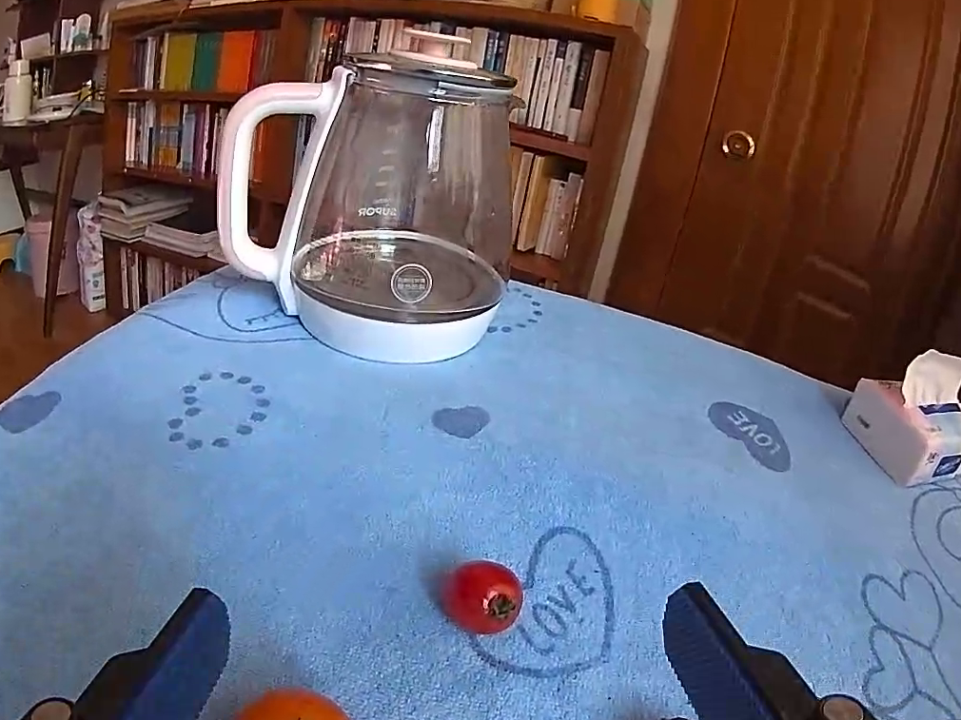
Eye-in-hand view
Q: Is the red tomato seen at [481, 596] narrow enough to fit between gripper fingers that open to 2 cm?
A: No.
Q: Using the tissue pack as the anchor, say whether the red tomato seen at [481, 596] is right or left of it in the image.
A: Left.
Q: Against the tissue pack as a reference, what is the depth of the red tomato seen at [481, 596] relative to the camera? Answer farther or closer.
A: Closer.
Q: For moving the tissue pack to the red tomato seen at [481, 596], state the direction in the image: up or down.
A: Down.
